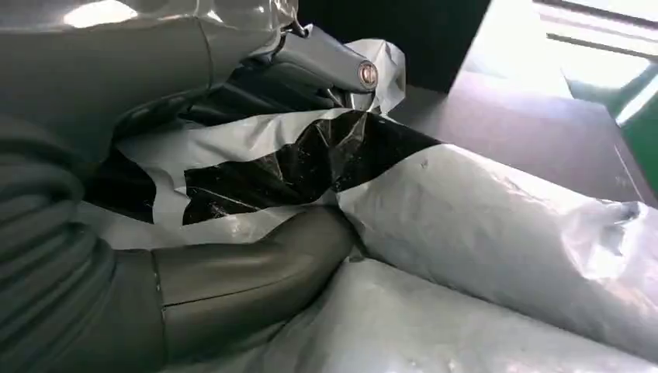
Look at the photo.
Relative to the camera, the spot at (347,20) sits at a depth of 23.0 cm.
